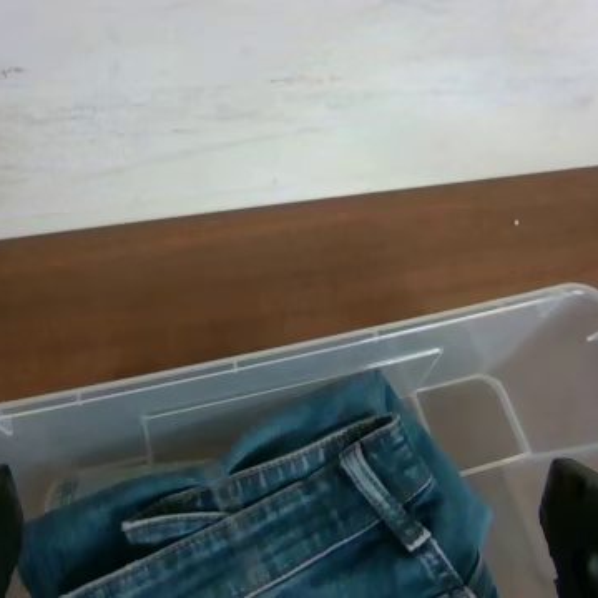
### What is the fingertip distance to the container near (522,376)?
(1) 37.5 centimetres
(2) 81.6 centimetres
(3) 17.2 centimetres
(1) 37.5 centimetres

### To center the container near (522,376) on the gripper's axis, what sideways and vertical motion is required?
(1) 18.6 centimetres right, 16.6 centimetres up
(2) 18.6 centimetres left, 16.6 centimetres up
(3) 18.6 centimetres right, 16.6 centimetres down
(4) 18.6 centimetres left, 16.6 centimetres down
(3) 18.6 centimetres right, 16.6 centimetres down

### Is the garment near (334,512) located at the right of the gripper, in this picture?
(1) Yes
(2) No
(1) Yes

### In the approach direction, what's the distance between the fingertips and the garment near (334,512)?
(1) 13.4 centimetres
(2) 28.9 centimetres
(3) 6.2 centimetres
(1) 13.4 centimetres

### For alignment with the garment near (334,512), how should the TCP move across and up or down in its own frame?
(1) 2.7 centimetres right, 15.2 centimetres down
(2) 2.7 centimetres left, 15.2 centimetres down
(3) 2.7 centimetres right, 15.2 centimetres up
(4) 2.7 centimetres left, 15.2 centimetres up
(1) 2.7 centimetres right, 15.2 centimetres down

